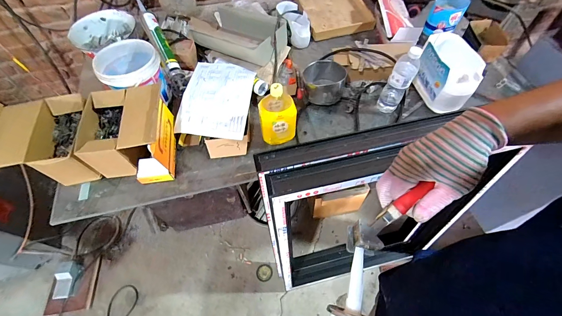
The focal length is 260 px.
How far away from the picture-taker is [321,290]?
1.282 meters

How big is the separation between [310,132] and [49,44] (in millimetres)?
1312

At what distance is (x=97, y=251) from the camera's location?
1411 millimetres

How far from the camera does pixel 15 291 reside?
1.325 metres

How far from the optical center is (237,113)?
0.807 meters

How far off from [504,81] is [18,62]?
196.3cm

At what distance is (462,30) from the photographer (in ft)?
3.498

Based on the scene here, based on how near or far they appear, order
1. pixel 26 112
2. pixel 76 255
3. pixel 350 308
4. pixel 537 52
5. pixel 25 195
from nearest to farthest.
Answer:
pixel 350 308
pixel 26 112
pixel 537 52
pixel 25 195
pixel 76 255

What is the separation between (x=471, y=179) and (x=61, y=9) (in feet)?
5.203

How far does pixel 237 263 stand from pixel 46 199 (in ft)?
3.312

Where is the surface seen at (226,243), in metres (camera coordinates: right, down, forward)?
(-0.306, 0.479, 1.460)

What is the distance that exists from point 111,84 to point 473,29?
1.236 m

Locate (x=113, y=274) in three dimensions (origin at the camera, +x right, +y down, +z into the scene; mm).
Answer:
(-863, 597, 1347)

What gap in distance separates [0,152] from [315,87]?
33.09 inches

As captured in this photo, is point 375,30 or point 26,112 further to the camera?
point 375,30

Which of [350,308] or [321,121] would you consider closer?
[350,308]

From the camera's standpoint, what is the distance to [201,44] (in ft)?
3.338

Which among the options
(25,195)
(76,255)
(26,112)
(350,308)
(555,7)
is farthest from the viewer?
(555,7)

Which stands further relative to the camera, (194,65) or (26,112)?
(194,65)

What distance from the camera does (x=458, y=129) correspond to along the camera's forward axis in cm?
31.6

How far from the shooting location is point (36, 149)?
0.680 metres

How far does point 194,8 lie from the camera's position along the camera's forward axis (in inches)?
44.21

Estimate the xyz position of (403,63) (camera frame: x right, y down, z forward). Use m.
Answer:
(0.338, -0.262, 0.723)
